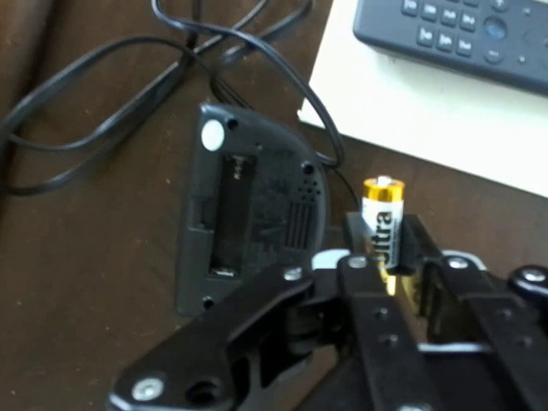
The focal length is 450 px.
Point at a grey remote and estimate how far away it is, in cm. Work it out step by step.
Position in the image: (516, 40)
Opposite edges: (516, 86), (540, 2)
Span in pixels = sqrt((540 - 516)**2 + (86 - 2)**2) = 87 px
True span ~ 4.3 cm
Depth = focal length * true span / span in pixels = 450 * 4.3 / 87 = 22.2 cm
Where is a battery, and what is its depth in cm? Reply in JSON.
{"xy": [383, 213], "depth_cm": 16.5}
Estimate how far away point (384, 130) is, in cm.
24.5
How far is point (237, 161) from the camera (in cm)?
20.7
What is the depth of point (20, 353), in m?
0.256
